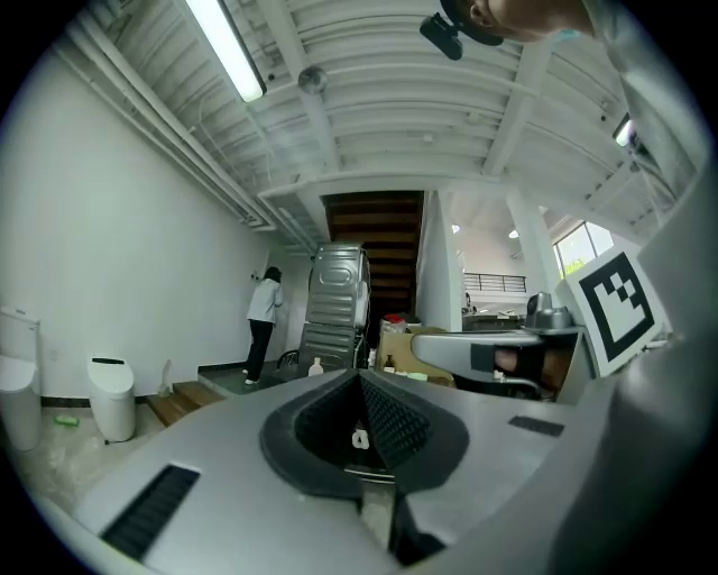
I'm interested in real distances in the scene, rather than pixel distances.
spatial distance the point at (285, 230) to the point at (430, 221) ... 7 feet
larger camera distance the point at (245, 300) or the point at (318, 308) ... the point at (245, 300)
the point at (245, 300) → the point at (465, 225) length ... 13 feet
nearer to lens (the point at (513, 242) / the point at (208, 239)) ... the point at (208, 239)
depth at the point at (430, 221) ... 7 feet
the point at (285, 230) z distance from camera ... 9 feet
